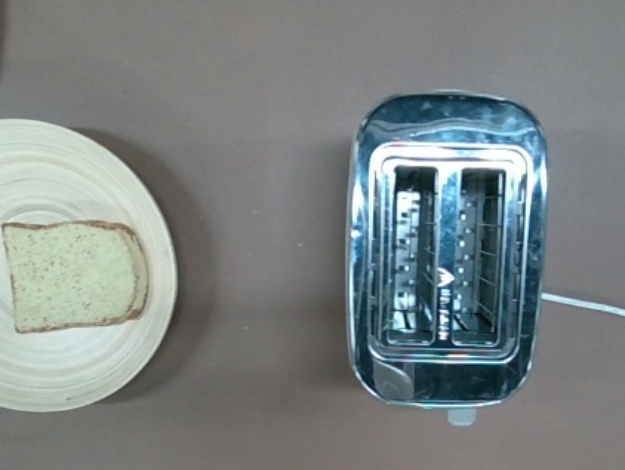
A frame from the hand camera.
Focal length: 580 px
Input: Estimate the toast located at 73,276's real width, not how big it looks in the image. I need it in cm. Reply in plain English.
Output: From the image, the width of the toast located at 73,276 is estimated at 14.7 cm.
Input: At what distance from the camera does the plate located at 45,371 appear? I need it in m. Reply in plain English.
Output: Seen from the camera, the plate located at 45,371 lies at a depth of 0.617 m.
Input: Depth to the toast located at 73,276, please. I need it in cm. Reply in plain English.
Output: The z-distance from the camera to the toast located at 73,276 is 59.4 cm.
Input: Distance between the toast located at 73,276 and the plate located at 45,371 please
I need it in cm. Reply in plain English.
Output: distance from the toast located at 73,276 to the plate located at 45,371 is roughly 11.3 cm
